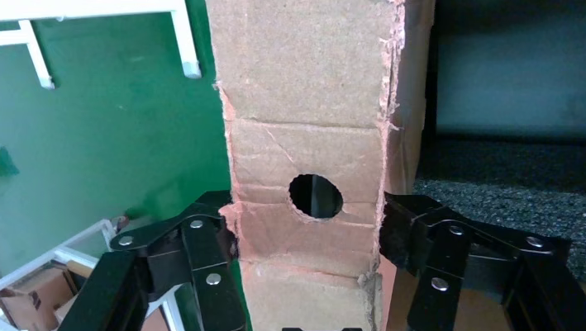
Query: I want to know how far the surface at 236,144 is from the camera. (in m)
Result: About 0.12 m
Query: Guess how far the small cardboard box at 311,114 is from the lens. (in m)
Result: About 0.11 m
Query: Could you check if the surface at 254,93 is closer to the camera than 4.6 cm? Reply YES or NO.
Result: NO
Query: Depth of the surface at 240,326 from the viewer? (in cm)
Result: About 8 cm
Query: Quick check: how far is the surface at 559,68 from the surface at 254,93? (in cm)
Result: About 30 cm
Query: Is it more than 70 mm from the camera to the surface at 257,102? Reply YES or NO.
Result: YES
